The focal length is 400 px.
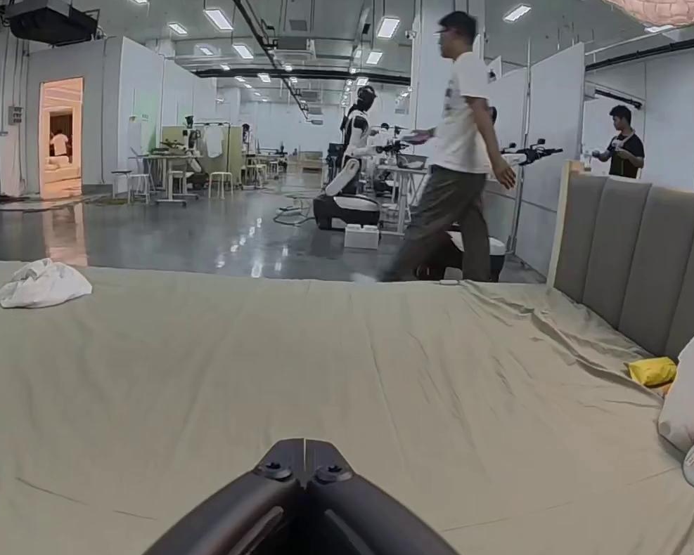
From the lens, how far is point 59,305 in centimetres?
72.9

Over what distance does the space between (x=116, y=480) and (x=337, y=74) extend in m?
7.334

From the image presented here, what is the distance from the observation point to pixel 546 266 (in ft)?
9.391

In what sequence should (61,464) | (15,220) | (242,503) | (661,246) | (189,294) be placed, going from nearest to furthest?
(242,503) < (61,464) < (661,246) < (189,294) < (15,220)

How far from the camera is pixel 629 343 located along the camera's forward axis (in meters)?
0.727

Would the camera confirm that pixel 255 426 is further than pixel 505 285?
No

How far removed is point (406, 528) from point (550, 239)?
10.455 ft

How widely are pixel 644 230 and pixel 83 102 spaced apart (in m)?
7.795

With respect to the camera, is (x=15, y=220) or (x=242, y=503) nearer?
(x=242, y=503)

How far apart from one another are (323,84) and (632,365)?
7036 millimetres

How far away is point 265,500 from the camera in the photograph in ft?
0.248

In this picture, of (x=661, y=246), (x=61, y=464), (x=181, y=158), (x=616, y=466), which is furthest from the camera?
(x=181, y=158)

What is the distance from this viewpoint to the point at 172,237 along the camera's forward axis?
12.240ft

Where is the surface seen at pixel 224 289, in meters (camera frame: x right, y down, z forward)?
(-0.297, 0.029, 0.941)

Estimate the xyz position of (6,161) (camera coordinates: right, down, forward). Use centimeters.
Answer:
(-595.3, -205.7, 509.7)

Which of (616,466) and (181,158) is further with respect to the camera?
(181,158)

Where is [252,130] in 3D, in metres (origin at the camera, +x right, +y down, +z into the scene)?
(-1.625, -2.573, 6.508)

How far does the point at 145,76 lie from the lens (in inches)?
238.50

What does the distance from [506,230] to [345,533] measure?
3908mm

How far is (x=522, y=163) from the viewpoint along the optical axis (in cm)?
242.4

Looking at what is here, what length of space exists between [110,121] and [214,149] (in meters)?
1.986

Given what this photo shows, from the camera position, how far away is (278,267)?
3.005m

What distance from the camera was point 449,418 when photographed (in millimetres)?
516
